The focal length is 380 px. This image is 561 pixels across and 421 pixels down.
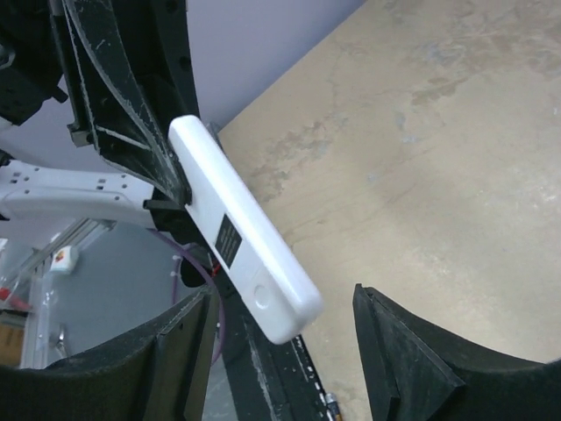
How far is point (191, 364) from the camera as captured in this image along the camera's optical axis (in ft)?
0.337

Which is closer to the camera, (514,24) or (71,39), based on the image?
(71,39)

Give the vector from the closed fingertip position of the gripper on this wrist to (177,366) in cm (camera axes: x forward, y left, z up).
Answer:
(-5.7, 2.7, -0.9)

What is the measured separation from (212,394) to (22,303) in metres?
0.586

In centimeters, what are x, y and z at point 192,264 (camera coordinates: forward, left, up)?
(60.3, 13.9, -8.5)

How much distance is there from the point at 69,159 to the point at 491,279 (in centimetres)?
73.0

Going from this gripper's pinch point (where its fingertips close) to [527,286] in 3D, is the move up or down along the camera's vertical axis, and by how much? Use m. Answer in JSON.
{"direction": "down", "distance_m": 0.042}

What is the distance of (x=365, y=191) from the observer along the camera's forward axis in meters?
0.496

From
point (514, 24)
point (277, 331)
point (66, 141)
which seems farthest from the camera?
point (66, 141)

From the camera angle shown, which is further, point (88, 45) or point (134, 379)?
point (88, 45)

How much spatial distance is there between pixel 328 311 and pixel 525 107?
12.82 inches

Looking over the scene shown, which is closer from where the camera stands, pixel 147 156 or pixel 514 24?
pixel 147 156

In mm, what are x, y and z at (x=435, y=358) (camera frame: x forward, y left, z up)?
(68, -28, -27)

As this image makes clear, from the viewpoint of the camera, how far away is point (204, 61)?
0.696 m

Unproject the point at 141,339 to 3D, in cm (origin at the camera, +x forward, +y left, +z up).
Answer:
(8.4, 3.1, -2.9)

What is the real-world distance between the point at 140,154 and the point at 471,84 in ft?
1.395

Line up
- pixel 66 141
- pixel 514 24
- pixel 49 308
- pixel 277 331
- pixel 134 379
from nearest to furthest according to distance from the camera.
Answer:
pixel 134 379 → pixel 277 331 → pixel 514 24 → pixel 66 141 → pixel 49 308

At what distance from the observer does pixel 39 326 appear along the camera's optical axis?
2.599ft

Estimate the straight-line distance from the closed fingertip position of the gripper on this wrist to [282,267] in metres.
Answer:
0.032

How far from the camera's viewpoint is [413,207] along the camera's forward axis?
17.60 inches

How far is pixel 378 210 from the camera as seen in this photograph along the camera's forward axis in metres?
0.473

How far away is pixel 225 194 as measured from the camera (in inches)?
7.63

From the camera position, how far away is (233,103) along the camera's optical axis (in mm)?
768

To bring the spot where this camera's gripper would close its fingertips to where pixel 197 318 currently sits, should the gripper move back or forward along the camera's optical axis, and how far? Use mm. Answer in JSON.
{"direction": "back", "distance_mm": 37}

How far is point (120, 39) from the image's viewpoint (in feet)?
0.698

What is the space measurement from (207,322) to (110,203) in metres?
0.412

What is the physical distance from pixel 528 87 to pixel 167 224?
1.534 feet
